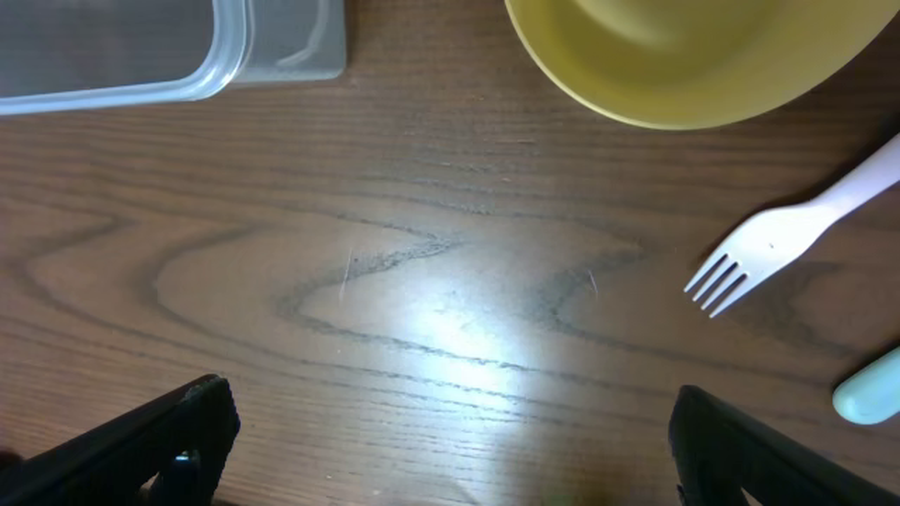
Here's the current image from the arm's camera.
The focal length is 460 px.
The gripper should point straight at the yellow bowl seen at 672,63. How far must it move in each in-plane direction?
right by 3.5 inches, up by 2.5 inches

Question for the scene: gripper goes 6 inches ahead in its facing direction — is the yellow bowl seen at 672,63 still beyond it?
no

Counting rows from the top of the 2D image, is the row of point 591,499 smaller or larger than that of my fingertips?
larger

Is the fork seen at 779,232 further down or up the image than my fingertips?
up

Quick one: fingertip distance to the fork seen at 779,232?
~6.7 inches

